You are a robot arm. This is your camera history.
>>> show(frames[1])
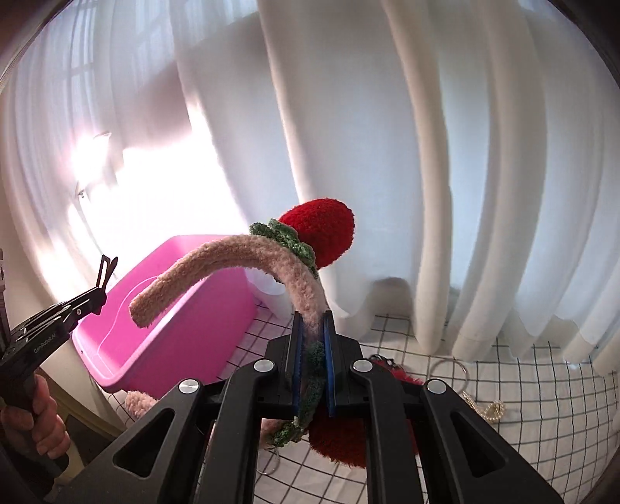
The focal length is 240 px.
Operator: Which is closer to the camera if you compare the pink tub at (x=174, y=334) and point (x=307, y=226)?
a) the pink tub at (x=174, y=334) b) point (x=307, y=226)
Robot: b
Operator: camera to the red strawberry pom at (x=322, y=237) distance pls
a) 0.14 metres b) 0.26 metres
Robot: a
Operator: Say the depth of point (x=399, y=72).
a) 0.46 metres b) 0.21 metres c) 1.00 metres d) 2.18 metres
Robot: b
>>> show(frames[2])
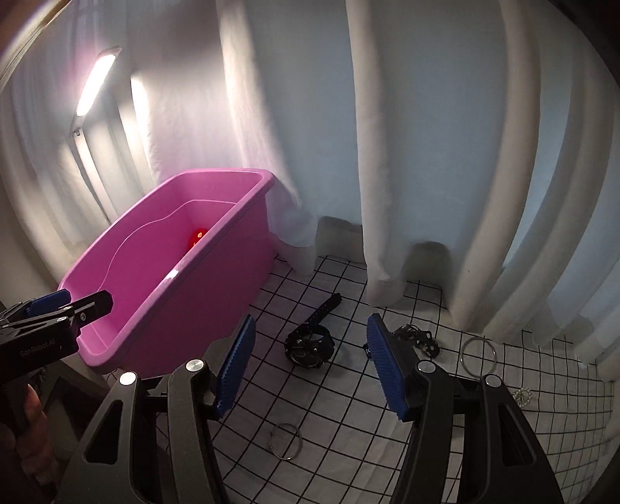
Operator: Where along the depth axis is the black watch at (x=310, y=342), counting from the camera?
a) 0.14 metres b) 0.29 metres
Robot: b
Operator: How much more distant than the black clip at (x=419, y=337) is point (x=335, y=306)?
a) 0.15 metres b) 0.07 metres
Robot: b
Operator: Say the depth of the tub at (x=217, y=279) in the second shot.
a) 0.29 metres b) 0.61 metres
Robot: a
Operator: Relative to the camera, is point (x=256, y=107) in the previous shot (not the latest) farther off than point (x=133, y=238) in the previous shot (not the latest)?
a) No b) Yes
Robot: a
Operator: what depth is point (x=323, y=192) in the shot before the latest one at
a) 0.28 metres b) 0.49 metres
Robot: a
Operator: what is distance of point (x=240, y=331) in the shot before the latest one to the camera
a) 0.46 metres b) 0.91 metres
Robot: a
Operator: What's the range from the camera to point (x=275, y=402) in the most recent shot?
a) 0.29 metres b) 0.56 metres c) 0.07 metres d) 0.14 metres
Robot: a
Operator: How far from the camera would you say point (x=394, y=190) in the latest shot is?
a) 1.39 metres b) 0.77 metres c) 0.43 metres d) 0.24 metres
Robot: d
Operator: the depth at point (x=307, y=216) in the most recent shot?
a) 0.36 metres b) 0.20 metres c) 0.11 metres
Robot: a
